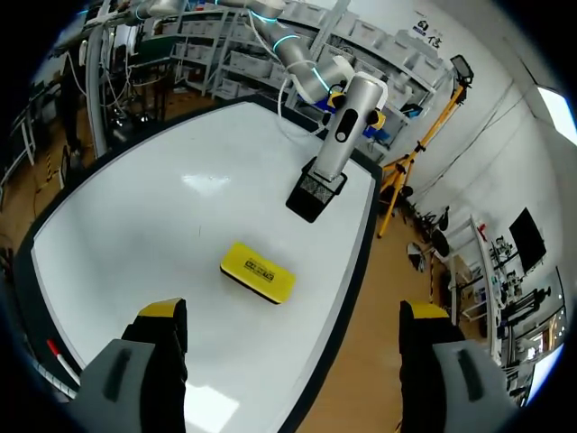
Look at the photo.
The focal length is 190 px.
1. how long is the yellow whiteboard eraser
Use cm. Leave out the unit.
10.8
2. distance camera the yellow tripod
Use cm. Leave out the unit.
167.2
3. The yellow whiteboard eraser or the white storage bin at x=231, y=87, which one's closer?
yellow whiteboard eraser
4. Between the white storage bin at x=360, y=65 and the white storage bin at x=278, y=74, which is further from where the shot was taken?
white storage bin at x=278, y=74
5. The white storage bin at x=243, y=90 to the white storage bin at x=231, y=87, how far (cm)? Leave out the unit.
23.0
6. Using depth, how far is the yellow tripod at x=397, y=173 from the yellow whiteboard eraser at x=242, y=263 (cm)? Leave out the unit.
187.7
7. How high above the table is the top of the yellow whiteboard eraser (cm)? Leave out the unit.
2.7
